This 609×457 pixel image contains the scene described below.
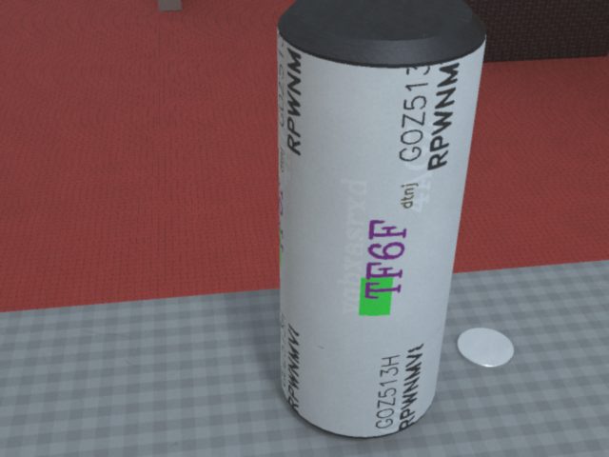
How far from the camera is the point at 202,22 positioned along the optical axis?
2446 millimetres

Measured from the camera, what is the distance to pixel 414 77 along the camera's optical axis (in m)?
0.181

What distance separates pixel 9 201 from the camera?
1.576 meters

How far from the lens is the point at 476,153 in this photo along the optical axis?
1.758m

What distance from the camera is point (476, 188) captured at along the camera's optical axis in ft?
5.354

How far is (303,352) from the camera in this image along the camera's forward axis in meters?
0.240

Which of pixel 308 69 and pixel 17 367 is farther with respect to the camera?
pixel 17 367

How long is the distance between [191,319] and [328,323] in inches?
3.62

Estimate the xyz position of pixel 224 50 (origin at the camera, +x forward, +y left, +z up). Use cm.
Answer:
(225.1, 23.1, 50.9)

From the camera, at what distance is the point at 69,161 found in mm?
1713

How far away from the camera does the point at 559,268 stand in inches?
13.05

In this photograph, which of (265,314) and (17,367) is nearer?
(17,367)

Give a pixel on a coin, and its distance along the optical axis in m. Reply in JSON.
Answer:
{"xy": [485, 348], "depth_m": 0.287}

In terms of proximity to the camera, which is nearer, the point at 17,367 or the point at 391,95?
the point at 391,95

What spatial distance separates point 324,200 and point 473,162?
5.154ft

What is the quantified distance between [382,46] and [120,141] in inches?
66.04

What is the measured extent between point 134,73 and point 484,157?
968 mm

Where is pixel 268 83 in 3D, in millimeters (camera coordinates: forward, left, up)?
(2066, 94, 382)
